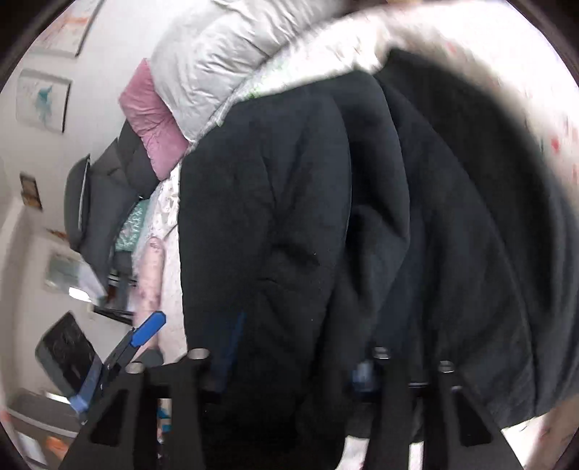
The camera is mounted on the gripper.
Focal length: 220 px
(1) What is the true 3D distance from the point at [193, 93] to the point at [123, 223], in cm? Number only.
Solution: 109.3
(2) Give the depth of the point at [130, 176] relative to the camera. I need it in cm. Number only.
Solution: 108.6
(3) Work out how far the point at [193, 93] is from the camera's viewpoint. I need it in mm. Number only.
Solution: 533
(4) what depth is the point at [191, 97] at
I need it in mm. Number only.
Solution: 545
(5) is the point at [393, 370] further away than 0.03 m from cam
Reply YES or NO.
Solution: YES
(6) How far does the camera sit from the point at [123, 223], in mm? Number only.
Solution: 1185
